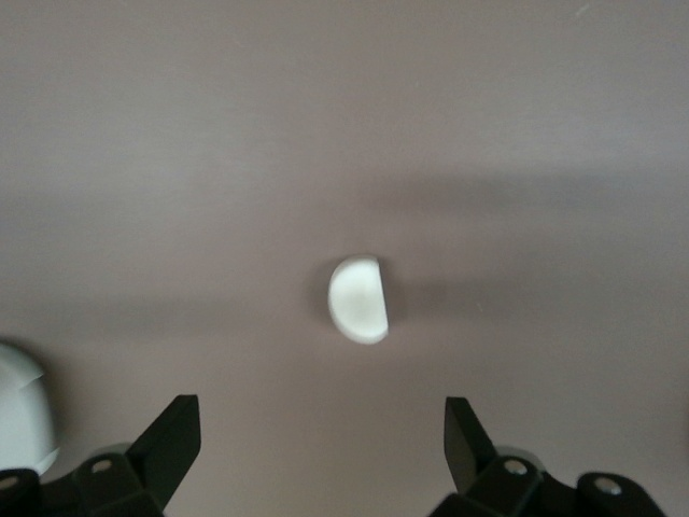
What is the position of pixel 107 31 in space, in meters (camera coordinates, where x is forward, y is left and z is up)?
(0.296, 0.172, 0.166)

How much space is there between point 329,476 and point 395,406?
0.299 ft

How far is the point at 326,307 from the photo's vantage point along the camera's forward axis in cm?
34.6

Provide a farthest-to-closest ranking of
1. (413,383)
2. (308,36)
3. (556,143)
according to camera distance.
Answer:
(413,383), (556,143), (308,36)

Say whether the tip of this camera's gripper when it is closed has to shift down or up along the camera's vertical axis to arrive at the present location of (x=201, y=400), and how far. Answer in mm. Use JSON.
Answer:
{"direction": "down", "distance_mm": 56}

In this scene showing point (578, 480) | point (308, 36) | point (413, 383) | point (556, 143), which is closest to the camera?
point (578, 480)

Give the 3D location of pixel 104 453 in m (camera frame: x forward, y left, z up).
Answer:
(0.110, 0.065, -0.051)

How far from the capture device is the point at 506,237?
0.339m

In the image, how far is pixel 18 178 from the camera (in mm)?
315

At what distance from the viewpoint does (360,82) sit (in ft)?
1.016

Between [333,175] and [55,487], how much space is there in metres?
0.260

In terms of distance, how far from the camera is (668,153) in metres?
0.329

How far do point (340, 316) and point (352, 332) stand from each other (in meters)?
0.015

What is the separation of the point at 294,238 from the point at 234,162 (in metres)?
0.074

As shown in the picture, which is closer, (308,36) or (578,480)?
(578,480)

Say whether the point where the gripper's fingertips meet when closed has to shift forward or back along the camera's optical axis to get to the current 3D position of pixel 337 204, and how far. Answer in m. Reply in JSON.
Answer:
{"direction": "forward", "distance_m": 0.164}

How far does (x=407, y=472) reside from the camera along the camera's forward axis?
0.382 m

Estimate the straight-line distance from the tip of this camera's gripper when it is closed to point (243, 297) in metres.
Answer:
0.195

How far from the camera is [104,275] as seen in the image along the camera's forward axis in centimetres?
33.3

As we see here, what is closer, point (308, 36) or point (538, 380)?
point (308, 36)

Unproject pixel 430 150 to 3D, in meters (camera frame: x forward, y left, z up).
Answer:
(0.322, -0.063, 0.087)

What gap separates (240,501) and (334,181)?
11.89 inches

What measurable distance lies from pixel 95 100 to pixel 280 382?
0.263m

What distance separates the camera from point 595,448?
1.259ft

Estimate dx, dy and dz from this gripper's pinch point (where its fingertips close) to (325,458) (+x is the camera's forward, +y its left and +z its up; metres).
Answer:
(0.211, 0.010, -0.114)

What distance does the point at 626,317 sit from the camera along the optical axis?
1.172 ft
